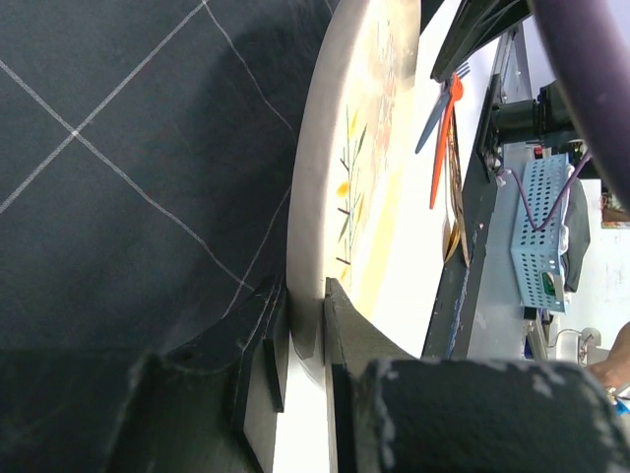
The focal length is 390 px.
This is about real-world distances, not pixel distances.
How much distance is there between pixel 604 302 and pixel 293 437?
2.43m

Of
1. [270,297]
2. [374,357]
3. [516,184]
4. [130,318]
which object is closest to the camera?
[374,357]

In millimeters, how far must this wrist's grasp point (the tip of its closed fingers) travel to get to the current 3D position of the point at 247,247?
54

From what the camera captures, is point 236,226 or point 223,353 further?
point 236,226

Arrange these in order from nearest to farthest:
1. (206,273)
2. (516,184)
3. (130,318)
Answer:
(130,318) < (206,273) < (516,184)

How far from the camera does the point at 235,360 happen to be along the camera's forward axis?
0.07 meters

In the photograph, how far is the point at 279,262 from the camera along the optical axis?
211mm

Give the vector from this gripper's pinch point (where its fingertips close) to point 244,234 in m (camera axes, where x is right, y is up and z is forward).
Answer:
(-0.032, 0.019, 0.041)

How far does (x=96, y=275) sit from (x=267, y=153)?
0.340ft

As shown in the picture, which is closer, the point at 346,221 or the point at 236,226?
the point at 346,221

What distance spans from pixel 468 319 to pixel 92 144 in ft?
1.58

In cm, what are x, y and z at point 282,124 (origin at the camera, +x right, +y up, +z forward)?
(-2.1, 6.4, 21.3)

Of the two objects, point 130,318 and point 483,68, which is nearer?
point 130,318

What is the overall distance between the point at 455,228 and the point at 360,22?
14.86 inches

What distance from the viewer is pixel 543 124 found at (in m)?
0.54

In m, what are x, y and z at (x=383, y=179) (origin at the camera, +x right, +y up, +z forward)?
(0.039, 0.036, 0.232)

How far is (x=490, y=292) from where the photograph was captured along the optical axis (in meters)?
0.61

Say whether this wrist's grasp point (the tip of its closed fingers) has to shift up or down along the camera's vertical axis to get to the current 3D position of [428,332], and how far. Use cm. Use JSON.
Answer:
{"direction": "down", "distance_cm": 8.0}

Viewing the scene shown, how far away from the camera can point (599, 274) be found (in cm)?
212.3

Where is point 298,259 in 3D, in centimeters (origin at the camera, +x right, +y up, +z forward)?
(-0.6, -0.6, 11.8)

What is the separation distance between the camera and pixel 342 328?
9.0 cm

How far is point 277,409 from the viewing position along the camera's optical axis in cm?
10.4

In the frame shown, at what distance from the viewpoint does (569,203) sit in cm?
72.0

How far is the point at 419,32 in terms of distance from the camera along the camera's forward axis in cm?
22.7

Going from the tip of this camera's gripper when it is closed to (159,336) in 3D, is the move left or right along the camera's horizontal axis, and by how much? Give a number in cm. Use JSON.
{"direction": "left", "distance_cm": 5.9}

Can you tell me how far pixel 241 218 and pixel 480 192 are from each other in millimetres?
461
